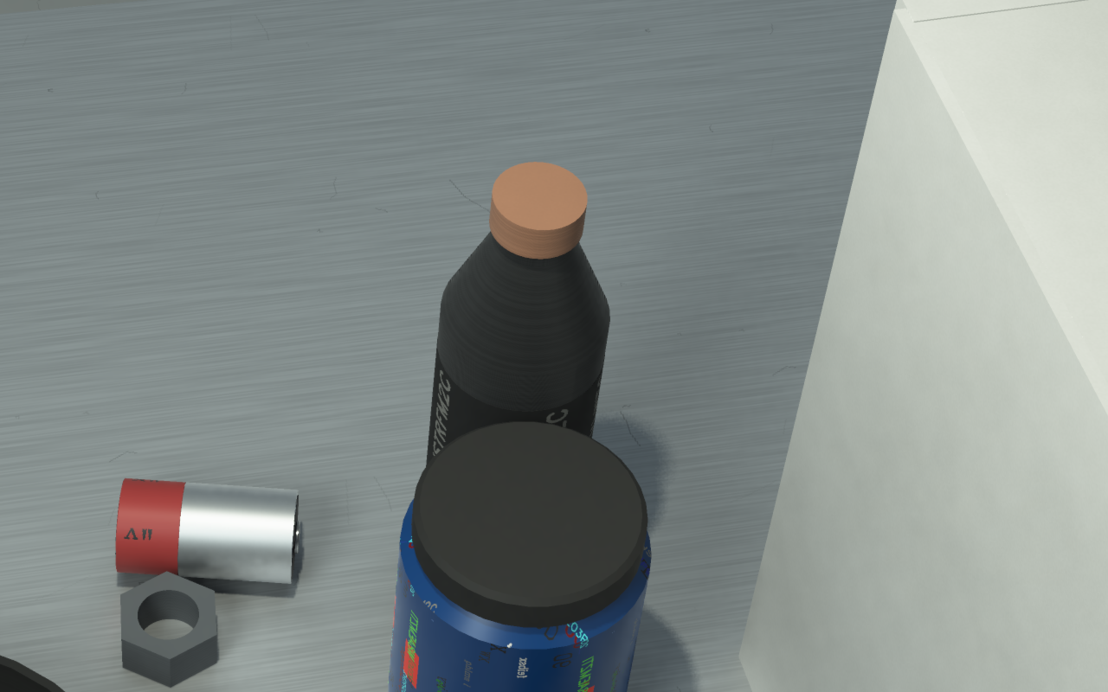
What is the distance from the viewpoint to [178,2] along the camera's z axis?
3.898 feet

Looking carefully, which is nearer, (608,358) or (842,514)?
(842,514)

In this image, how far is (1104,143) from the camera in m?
0.735

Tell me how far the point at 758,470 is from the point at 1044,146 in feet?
1.093

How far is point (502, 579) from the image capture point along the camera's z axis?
2.839ft

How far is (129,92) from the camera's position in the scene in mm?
1149

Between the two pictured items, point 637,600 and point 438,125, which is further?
point 438,125

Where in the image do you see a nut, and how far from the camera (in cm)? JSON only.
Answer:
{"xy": [168, 605], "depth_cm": 97.1}

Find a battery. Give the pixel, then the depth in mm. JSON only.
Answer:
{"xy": [207, 530], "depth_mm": 968}

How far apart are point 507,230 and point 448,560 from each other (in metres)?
0.104

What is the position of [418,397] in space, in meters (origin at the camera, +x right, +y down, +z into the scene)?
(-0.051, 0.019, 1.055)

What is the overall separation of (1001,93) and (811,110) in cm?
43.6

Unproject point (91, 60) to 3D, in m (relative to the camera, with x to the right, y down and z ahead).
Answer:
(-0.191, -0.118, 1.160)

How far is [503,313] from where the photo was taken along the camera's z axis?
895 millimetres

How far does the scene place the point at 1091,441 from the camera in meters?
0.683

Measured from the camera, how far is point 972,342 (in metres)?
0.745

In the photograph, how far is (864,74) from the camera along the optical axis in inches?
47.11

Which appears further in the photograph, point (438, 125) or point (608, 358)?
point (438, 125)

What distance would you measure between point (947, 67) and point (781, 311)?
0.357 m
